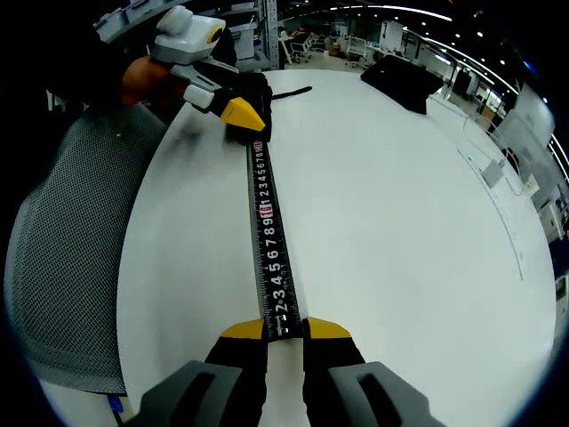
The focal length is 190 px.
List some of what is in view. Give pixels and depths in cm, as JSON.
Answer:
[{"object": "blade", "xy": [268, 213], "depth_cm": 15.6}]

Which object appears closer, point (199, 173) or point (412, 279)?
point (412, 279)

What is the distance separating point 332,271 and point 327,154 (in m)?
0.135

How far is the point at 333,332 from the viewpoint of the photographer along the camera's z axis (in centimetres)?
8.5

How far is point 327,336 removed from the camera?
0.081 metres

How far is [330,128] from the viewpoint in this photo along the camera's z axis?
0.230 meters

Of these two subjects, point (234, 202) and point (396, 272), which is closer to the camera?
point (396, 272)

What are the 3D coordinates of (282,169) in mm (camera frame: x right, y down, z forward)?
(-4, -59, 194)

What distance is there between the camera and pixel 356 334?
11.6 cm

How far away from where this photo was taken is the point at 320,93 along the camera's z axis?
295mm

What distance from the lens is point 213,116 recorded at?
0.267m

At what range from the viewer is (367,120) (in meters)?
0.243

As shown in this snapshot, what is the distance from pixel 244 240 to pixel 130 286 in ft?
0.432

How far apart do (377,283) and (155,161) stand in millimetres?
319

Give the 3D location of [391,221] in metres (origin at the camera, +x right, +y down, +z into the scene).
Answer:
(0.100, -0.003, 0.160)

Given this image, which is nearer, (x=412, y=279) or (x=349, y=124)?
(x=412, y=279)

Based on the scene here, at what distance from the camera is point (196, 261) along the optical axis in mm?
147

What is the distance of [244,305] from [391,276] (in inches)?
4.77
